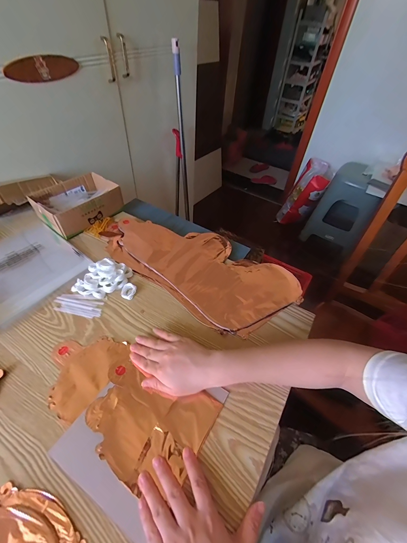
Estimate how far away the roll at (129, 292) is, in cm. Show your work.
Edges: (132, 283), (124, 298)
Real size ≈ 3.4 cm
Apparent size = √((132 - 124)² + (298 - 283)²) = 17 px
Focal length ≈ 240 px
Distance from the camera = focal length × real size / apparent size = 240 × 3.4 / 17 = 48.0 cm
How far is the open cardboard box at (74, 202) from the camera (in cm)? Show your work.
Edges: (40, 220), (119, 186)
Real size ≈ 22.3 cm
Apparent size = √((119 - 40)² + (220 - 186)²) = 86 px
Distance from the camera = focal length × real size / apparent size = 240 × 22.3 / 86 = 62.2 cm
